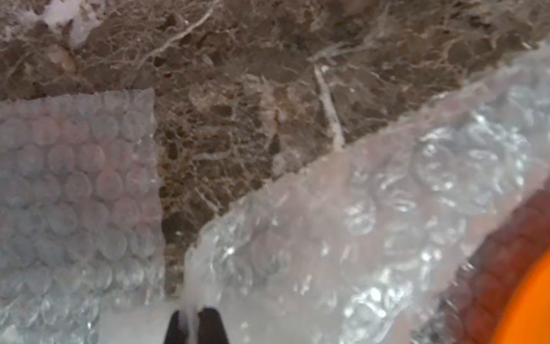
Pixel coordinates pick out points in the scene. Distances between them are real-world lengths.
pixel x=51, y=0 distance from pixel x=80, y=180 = 2.6 in
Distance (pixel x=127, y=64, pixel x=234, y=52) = 1.6 in
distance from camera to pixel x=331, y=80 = 6.7 in
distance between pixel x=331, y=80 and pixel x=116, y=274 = 4.1 in
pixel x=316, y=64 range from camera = 6.7 in
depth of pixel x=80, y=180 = 6.0 in
